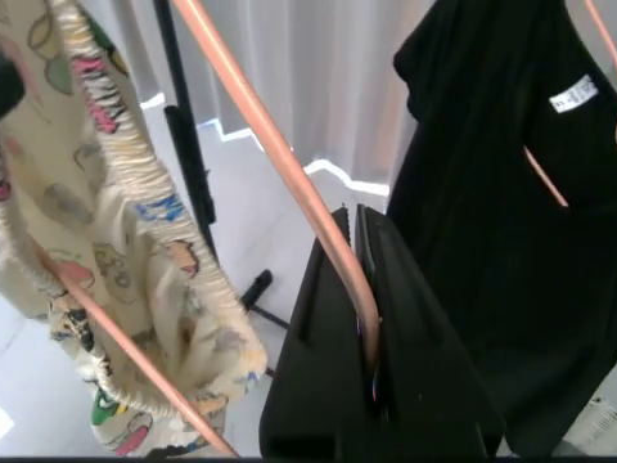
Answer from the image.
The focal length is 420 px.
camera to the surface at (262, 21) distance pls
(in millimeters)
Approximately 1286 millimeters
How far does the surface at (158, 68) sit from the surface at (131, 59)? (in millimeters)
Approximately 107 millimeters
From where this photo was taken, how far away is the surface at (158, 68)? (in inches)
Approximately 67.9 inches
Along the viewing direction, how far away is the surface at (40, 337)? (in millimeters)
Approximately 1189 millimeters
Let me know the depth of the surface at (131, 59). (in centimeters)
Approximately 169.5 centimeters
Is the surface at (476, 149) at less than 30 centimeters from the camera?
No
